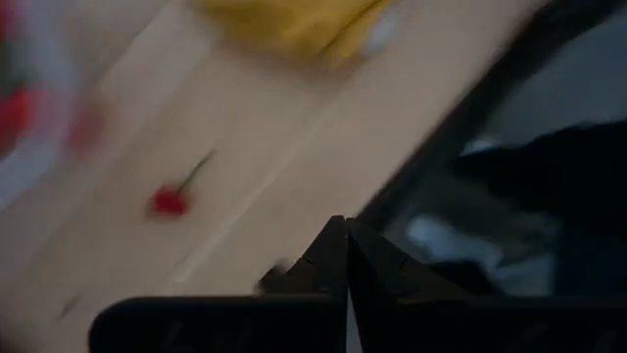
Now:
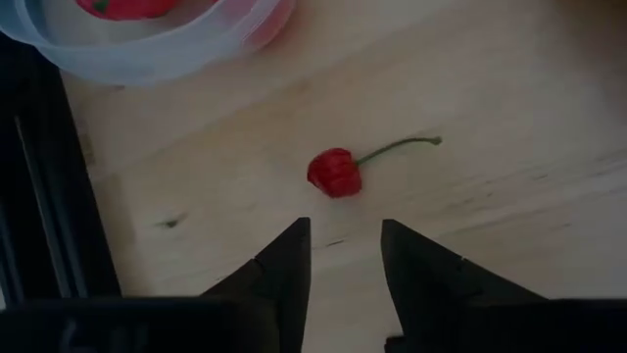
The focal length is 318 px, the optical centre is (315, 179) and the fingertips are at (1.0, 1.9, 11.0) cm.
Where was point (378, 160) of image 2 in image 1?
[192, 181]
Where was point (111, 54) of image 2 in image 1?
out of view
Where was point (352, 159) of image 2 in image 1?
[174, 188]
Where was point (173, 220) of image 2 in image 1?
[69, 305]
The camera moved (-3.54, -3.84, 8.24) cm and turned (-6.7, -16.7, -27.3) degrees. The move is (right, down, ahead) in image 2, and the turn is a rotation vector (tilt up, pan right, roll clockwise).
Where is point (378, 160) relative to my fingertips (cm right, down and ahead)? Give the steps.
Match in image 1: (192, 181)
Lens distortion: small
Corrected for the turn = (192, 181) rotated by (6.7, 16.7, 27.3) degrees = (307, 113)
Disparity in x = 307 - 378 = -71 px
Pixels from centre = 307 - 315 = -8 px
Depth = (focal length * move right - pixels from centre * move ahead) / disparity = (318 * (-3.54) - (-8) * 8.24) / (-71) = (-1125.72 - (-65.92)) / (-71) = -1059.8 / (-71) = 14.9 cm
Right of the camera = (x - centre x) * depth / focal length = (378 - 315) * 14.9 / 318 = 3.0 cm
Down from the camera = (y - centre y) * depth / focal length = (160 - 179) * 14.9 / 318 = -0.9 cm
Offset = (right, down, depth) - fingertips = (3.0, -0.9, 14.9) - (1.0, 1.9, 11.0) = (2.0, -2.8, 3.9) cm
Between the fingers? no
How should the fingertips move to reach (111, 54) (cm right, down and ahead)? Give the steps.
Match in image 1: out of view, so can't triangulate
Depth ~ 13.9 cm
Right of the camera = (x - centre x) * depth / focal length = (111 - 315) * 13.9 / 318 = -8.9 cm
Down from the camera = (y - centre y) * depth / focal length = (54 - 179) * 13.9 / 318 = -5.5 cm
Offset = (right, down, depth) - fingertips = (-8.9, -5.5, 13.9) - (1.0, 1.9, 11.0) = (-9.9, -7.4, 2.9) cm
Between the fingers? no
